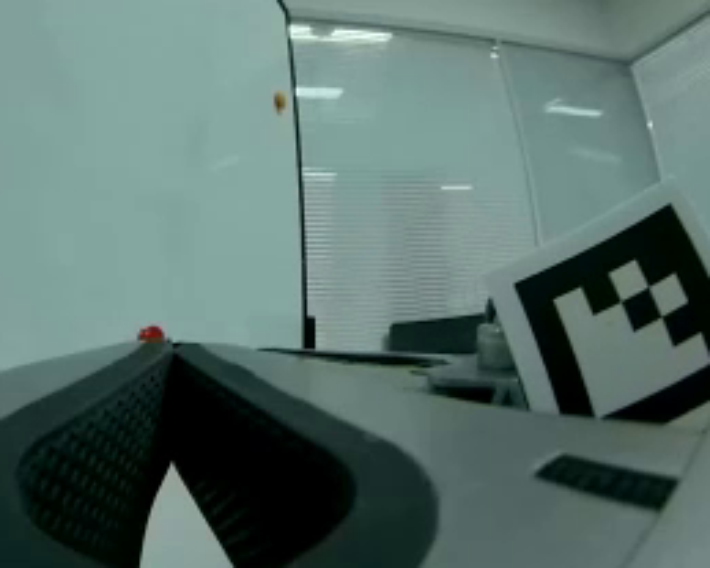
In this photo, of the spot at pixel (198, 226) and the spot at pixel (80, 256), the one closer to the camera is the spot at pixel (80, 256).
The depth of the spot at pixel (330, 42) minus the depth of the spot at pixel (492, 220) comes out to -37.9 cm.
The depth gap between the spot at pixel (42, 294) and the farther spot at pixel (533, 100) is 214.7 cm.
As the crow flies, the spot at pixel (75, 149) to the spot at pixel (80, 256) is 6.6 cm.
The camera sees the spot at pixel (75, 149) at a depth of 19.2 cm.
